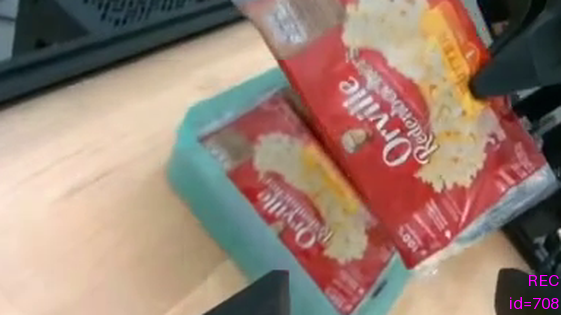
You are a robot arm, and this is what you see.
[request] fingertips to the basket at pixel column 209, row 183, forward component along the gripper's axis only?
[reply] 191 millimetres
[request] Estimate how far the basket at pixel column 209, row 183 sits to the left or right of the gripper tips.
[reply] left: 101 millimetres
